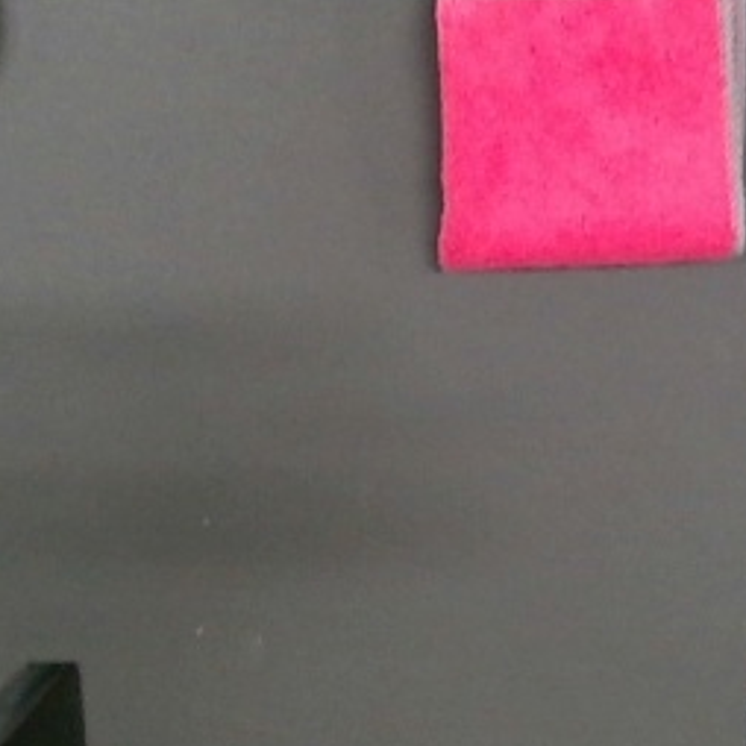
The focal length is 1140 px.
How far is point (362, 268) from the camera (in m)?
0.473
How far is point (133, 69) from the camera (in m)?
0.459
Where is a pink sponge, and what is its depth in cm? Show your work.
Position in the image: (594, 74)
Edge pixels: (442, 110), (741, 110)
Apparent span = 741 − 442 = 299 px
Physical span ≈ 11.6 cm
Distance = focal length × physical span ÷ apparent span = 1140 × 11.6 ÷ 299 = 44.2 cm
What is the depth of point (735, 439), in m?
0.483
